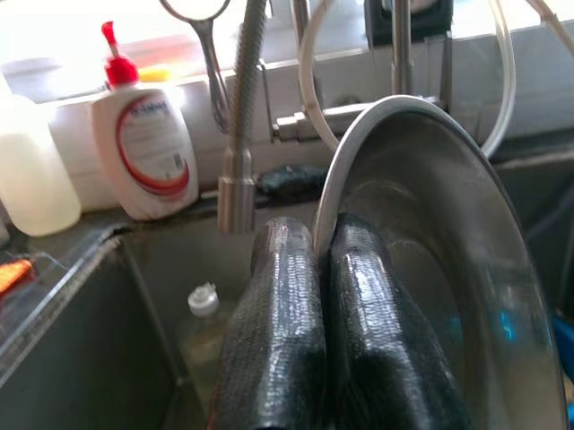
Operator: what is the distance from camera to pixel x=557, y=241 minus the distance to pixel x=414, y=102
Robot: 27.6 centimeters
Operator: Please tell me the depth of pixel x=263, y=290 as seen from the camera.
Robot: 6.6 centimeters
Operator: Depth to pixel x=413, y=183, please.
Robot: 18.2 centimeters
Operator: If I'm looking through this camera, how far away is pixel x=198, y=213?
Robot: 38.5 centimeters
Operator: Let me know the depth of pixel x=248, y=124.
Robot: 21.0 centimeters
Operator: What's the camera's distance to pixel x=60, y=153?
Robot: 40.2 centimeters
